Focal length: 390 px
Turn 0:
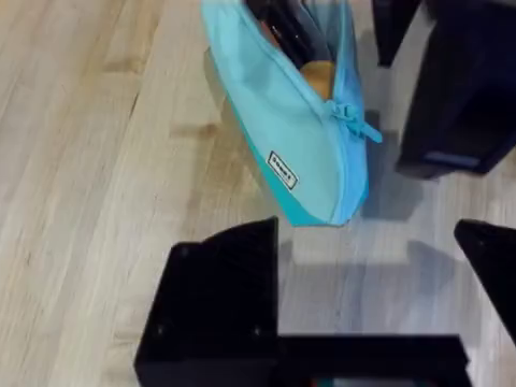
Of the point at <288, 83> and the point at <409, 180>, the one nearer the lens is the point at <288, 83>.
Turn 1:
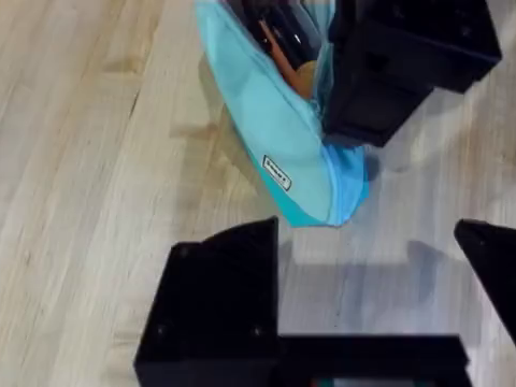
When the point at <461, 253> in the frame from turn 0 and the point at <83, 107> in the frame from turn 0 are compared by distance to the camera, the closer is the point at <461, 253> in the frame from turn 0.
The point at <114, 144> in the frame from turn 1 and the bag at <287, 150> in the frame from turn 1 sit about 186 millimetres from each other.
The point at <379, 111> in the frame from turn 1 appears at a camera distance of 202 millimetres.
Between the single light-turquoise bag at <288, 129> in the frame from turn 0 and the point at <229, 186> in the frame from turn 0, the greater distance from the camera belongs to the point at <229, 186> in the frame from turn 0.
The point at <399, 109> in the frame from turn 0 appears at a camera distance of 357 millimetres.
